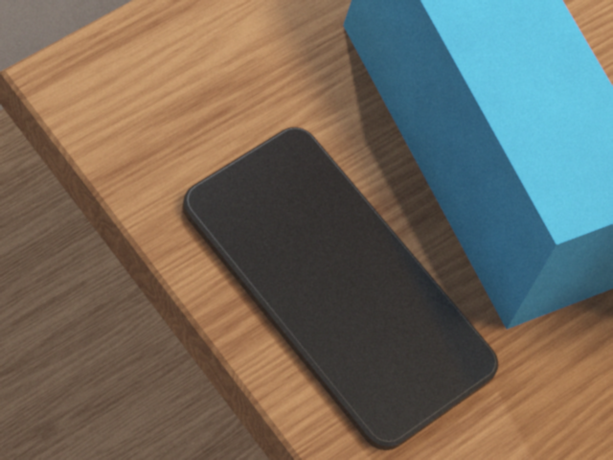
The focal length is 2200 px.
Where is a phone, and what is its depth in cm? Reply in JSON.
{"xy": [340, 287], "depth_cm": 97.4}
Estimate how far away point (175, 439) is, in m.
1.769
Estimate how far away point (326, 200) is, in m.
0.993
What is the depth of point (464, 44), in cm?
95.0
